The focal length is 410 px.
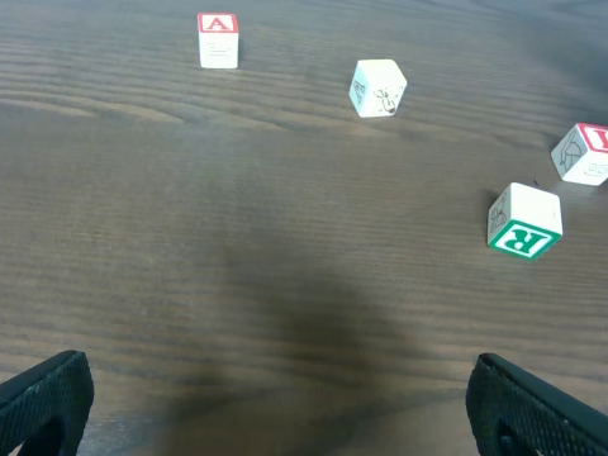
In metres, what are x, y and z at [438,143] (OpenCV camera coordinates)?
(0.101, -0.063, 0.316)

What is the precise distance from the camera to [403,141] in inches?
12.24

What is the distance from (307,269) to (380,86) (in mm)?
151

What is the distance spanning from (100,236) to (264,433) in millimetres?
137

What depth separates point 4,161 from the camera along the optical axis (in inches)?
9.58

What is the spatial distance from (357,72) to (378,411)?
0.234 metres

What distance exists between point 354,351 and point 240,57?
0.847 feet

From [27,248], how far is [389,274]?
0.662ft

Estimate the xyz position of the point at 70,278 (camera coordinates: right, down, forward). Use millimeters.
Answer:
(-123, 26, 207)

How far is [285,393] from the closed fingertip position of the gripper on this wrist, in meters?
0.107

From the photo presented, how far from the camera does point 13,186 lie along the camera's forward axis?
0.233 meters

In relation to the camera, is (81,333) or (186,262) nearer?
(81,333)

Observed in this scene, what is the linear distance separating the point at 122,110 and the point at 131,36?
98 mm

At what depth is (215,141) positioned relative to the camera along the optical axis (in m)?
0.281

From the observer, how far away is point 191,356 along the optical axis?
195mm

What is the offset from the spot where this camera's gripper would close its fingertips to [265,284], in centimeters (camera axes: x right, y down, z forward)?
(-1.4, -0.3, 12.9)

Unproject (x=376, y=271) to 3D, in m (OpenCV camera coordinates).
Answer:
(0.041, 0.025, 0.240)

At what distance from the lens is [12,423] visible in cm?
6.6

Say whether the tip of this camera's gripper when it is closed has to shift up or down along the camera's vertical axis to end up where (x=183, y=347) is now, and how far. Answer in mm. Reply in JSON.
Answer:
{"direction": "down", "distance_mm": 25}

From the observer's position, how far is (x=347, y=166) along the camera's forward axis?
11.28 inches

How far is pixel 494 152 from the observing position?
0.320m

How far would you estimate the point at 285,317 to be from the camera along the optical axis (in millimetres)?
214

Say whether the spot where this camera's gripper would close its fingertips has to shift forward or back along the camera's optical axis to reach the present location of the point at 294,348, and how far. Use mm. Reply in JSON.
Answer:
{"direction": "forward", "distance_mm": 111}

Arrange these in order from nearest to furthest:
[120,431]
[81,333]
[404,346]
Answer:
[120,431]
[81,333]
[404,346]

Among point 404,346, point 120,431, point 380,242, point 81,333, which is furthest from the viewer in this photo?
point 380,242

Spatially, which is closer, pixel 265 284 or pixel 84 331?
pixel 84 331

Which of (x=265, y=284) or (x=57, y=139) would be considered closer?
(x=265, y=284)
